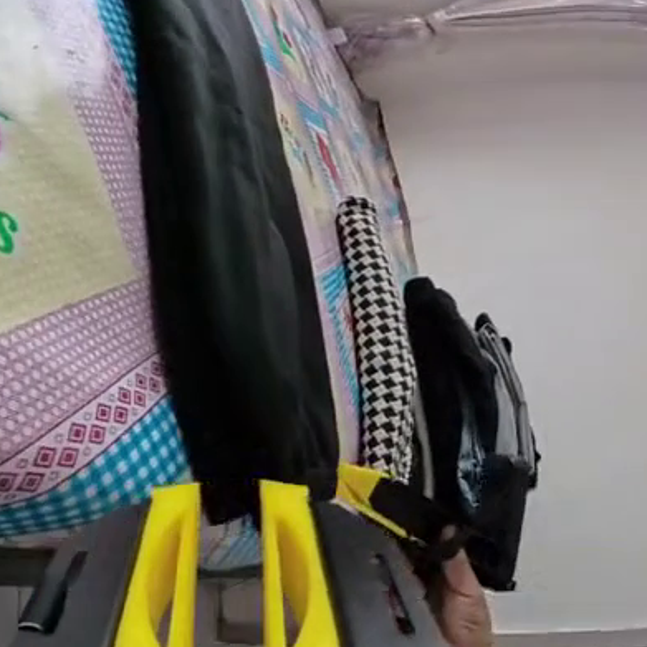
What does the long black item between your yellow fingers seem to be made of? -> Fabric
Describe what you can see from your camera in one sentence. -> A gripper with yellow fingers is at a long piece of black cloth lying on a colorful patterned cover, with more folded items, a person's hand and a pale wall to the right.
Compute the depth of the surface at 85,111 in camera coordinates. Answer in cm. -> 17.7
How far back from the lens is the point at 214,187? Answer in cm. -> 21.4
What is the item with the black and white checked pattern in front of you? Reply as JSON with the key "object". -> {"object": "folded or rolled cloth"}
